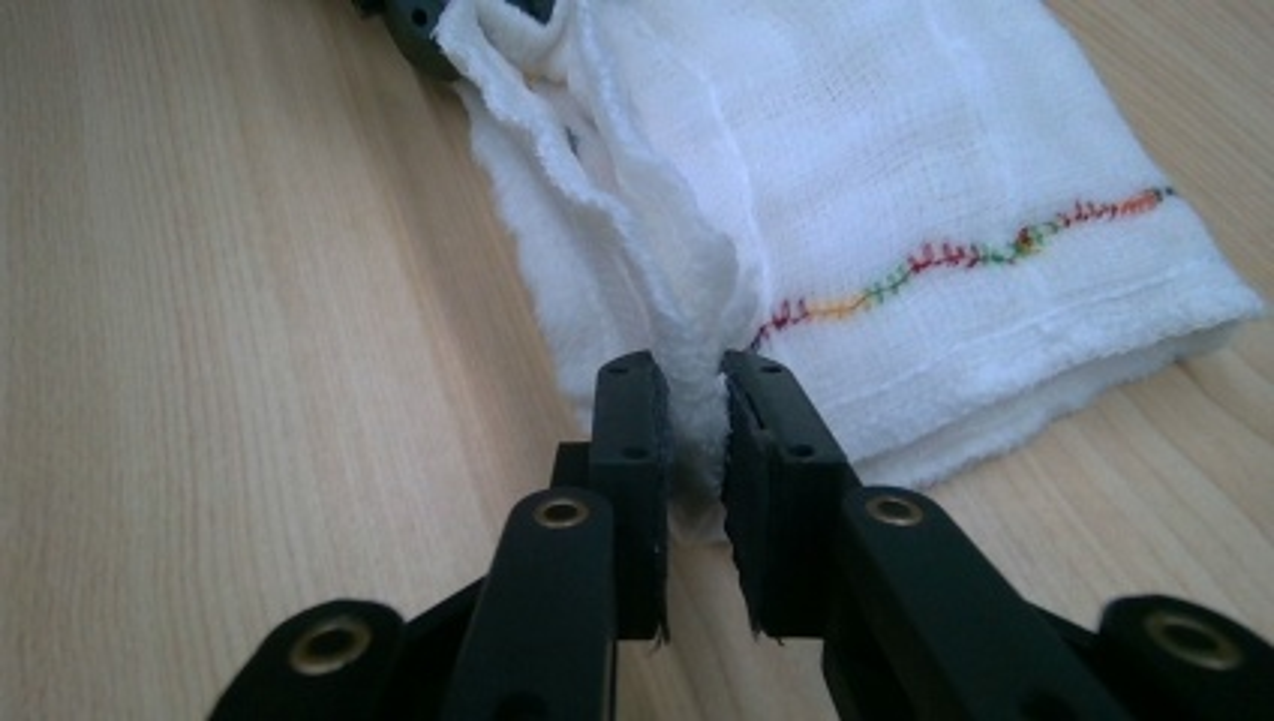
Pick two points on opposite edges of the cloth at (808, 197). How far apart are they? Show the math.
Physical size ≈ 12.2 cm
Edge pixels: (536, 299), (1100, 90)
Apparent size = sqrt((1100 - 536)^2 + (299 - 90)^2) = 601 px
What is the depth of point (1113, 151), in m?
0.126
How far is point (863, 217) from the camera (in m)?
0.117
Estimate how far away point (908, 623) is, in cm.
5.2
